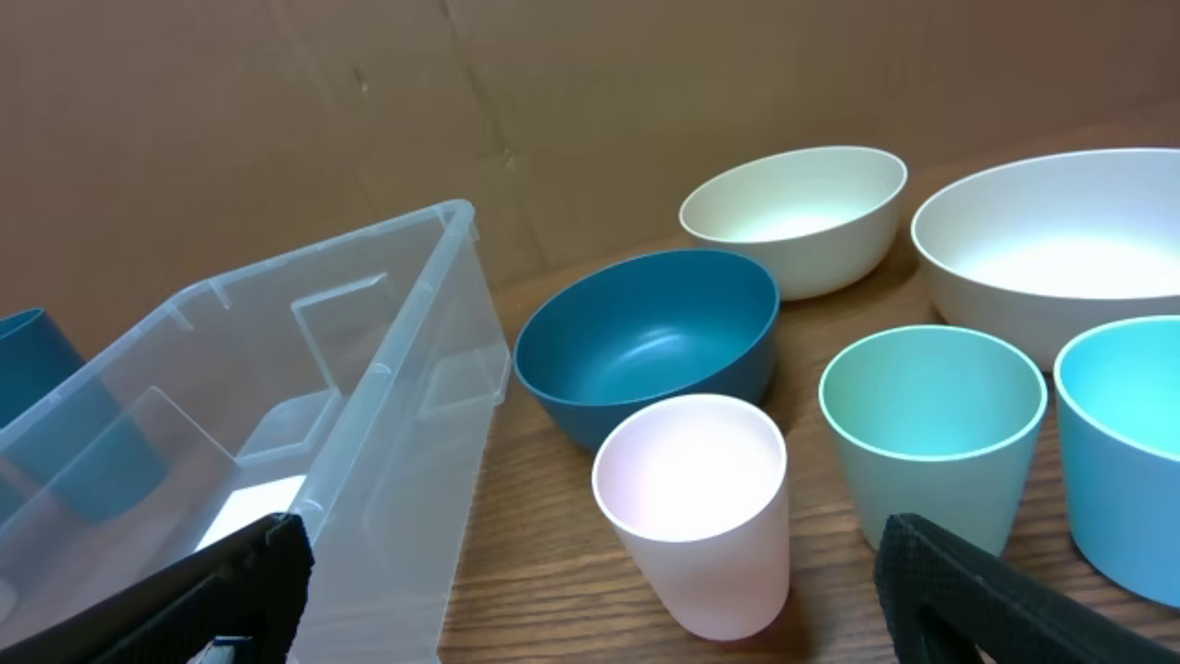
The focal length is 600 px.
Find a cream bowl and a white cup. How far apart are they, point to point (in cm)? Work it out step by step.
Cream bowl: at (1046, 238), depth ≈ 40.0 cm
White cup: at (690, 463), depth ≈ 26.2 cm
Offset across the image ≈ 29.1 cm
Depth offset = 40.0 - 26.2 = 13.8 cm
Distance = √(offset across the image² + depth offset²) = √(29.1² + 13.8²) = 32.2 cm
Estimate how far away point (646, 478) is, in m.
0.255
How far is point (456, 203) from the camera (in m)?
0.468
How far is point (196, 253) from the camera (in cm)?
64.7
